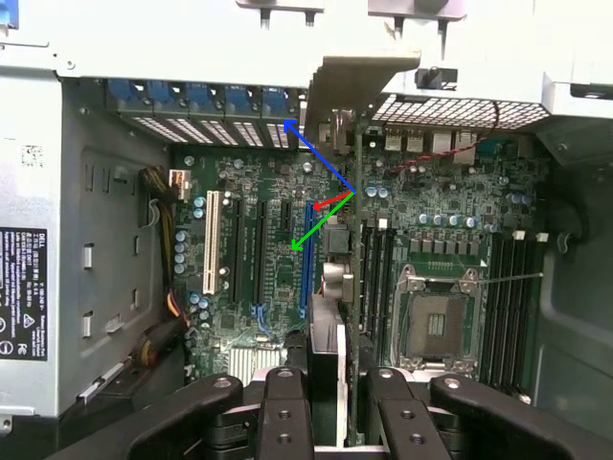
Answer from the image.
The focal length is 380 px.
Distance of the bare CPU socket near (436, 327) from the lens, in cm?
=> It's about 33.0 centimetres away.
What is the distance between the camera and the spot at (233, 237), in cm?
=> Estimated at 31.9 centimetres.
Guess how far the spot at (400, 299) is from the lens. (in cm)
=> Roughly 32.8 centimetres.
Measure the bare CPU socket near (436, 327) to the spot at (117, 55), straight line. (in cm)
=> Best guess: 30.4 centimetres.
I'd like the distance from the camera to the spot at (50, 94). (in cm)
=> Around 17.3 centimetres.
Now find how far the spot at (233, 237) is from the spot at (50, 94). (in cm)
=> I'd say 17.1 centimetres.
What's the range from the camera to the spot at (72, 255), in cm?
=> Roughly 19.0 centimetres from the viewpoint.
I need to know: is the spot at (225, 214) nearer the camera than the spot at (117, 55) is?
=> No.
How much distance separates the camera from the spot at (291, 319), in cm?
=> Estimated at 32.7 centimetres.
